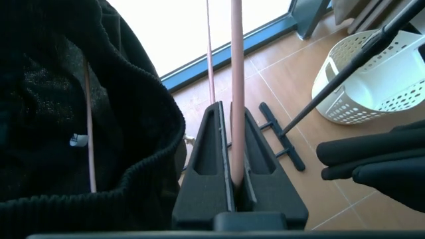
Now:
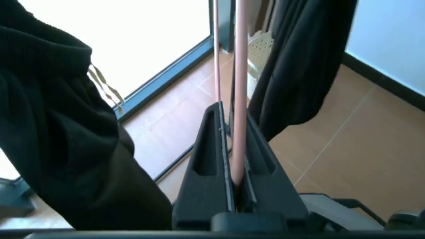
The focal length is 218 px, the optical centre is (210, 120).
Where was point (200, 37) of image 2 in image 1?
[276, 12]
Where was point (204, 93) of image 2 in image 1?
[262, 82]
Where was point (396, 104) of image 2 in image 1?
out of view
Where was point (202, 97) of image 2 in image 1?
[260, 87]
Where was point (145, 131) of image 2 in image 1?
[191, 109]
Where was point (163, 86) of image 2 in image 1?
[220, 63]
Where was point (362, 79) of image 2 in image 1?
out of view
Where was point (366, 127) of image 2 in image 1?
out of view
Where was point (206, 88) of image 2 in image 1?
[266, 77]
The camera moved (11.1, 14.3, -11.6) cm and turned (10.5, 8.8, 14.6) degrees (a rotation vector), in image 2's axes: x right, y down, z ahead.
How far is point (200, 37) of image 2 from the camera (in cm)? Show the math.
Match in image 1: (276, 12)
Lens distortion: small
Corrected for the turn = (276, 12) rotated by (-10.5, -8.8, -14.6) degrees = (216, 52)
Disparity in x = 216 − 200 = 16 px
Pixels from centre = 216 − 210 = 6 px
Depth = (focal length × move right − pixels from centre × move ahead) ÷ disparity = (218 × 11.1 − 6 × (-11.6)) ÷ 16 = (2419.8 − (-69.6)) ÷ 16 = 2489.4 ÷ 16 = 155.6 cm
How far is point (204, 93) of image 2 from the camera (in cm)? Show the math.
Match in image 1: (262, 82)
Lens distortion: small
Corrected for the turn = (262, 82) rotated by (-10.5, -8.8, -14.6) degrees = (221, 115)
Disparity in y = 115 − 93 = 22 px
Pixels from centre = 115 − 120 = -5 px
Depth = (focal length × move down − pixels from centre × move ahead) ÷ disparity = (218 × 14.3 − (-5) × (-11.6)) ÷ 22 = (3117.4 − 58) ÷ 22 = 3059.4 ÷ 22 = 139.1 cm
